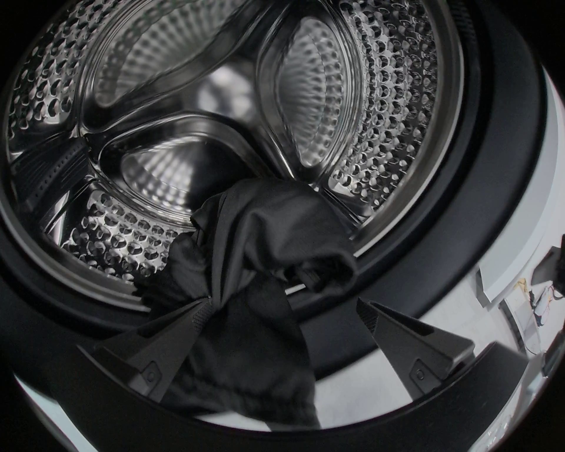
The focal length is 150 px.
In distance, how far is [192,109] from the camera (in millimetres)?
162

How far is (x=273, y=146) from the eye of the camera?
0.247 metres

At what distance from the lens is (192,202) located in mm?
278

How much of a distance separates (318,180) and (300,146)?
0.293 ft

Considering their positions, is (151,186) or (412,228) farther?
(151,186)

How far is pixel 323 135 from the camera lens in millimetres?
278

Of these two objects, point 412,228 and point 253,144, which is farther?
point 253,144

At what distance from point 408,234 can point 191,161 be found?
303 mm

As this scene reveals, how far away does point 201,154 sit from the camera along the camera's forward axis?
0.719ft

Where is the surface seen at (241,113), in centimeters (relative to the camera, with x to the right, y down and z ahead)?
(-6.1, -16.5, 19.1)

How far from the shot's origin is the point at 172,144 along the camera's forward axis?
18.9 cm

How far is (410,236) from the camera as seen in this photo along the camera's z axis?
0.093m

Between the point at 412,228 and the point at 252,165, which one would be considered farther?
the point at 252,165

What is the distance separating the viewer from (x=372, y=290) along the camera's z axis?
108 mm

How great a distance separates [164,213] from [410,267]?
1.191ft

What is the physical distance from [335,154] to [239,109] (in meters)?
0.212

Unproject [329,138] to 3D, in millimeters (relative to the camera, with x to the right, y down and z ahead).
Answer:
(98, -181, 283)

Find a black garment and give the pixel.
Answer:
(265, 236)
